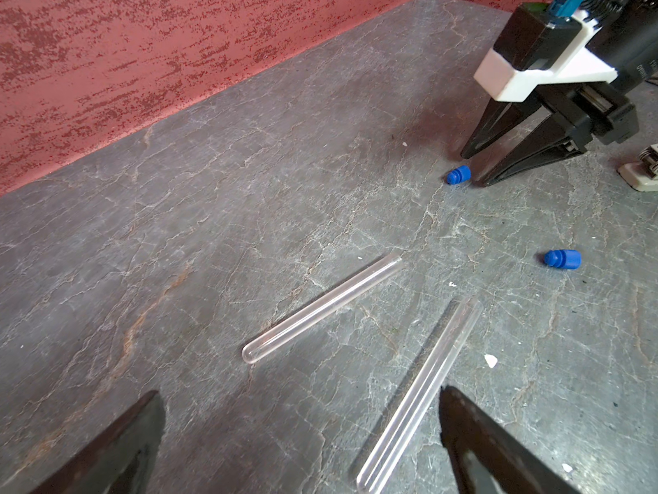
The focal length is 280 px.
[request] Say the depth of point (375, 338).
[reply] 8.8 inches.
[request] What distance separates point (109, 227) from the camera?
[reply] 10.9 inches.
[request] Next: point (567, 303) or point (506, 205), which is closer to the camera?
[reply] Point (567, 303).
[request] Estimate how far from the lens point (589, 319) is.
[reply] 9.4 inches.
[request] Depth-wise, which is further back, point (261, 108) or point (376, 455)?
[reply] Point (261, 108).
